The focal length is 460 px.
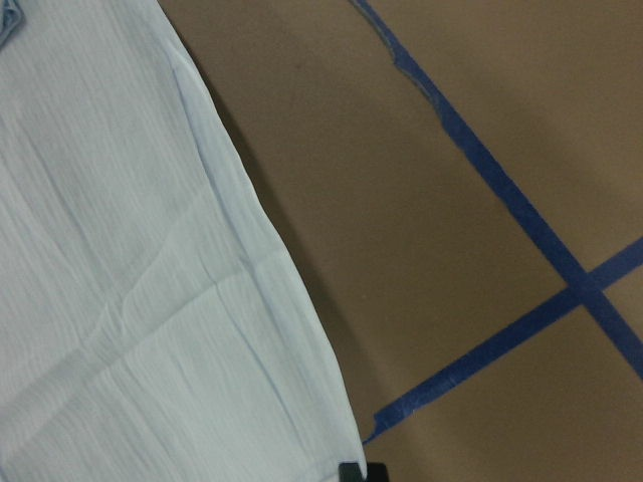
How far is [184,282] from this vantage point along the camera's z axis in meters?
0.260

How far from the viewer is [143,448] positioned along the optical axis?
26.4 centimetres

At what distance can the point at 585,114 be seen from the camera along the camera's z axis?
21.3 cm

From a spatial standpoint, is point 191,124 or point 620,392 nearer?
point 620,392

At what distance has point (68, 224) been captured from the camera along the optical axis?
0.915 ft

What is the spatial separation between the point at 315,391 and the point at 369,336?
0.125 ft

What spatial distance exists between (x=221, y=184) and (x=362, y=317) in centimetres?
10.5

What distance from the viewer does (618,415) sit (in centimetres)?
20.7

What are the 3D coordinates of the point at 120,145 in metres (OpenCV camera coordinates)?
(-0.119, -0.055, 0.272)

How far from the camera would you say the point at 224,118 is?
257mm

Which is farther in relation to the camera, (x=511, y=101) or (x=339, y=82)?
(x=339, y=82)

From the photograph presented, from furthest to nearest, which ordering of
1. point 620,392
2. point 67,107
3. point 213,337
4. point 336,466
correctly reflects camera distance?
point 67,107, point 213,337, point 336,466, point 620,392

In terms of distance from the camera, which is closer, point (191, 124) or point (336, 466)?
point (336, 466)

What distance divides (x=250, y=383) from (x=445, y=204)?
138mm

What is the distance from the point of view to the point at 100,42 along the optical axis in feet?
0.909

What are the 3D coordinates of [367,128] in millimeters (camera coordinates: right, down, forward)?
(23, -57, 238)

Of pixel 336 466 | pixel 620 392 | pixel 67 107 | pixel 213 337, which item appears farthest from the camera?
pixel 67 107

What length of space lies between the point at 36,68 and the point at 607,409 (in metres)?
0.366

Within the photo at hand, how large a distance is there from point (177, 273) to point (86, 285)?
0.198 feet

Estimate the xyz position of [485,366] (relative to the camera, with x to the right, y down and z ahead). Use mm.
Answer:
(78, 60, 222)

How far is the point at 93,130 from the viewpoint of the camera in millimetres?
277

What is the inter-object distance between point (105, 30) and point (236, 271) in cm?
16.6

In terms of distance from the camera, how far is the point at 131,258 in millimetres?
269
